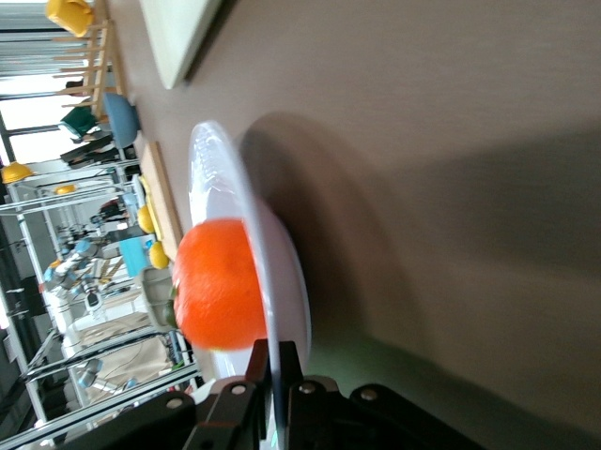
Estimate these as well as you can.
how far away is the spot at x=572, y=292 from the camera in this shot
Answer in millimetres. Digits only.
80
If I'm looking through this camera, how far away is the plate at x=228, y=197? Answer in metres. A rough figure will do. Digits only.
0.23
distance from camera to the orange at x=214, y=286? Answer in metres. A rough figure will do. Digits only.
0.17
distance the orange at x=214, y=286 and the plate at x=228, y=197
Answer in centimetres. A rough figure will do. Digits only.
8
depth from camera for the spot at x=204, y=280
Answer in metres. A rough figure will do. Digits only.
0.18
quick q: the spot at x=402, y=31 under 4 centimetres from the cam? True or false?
false
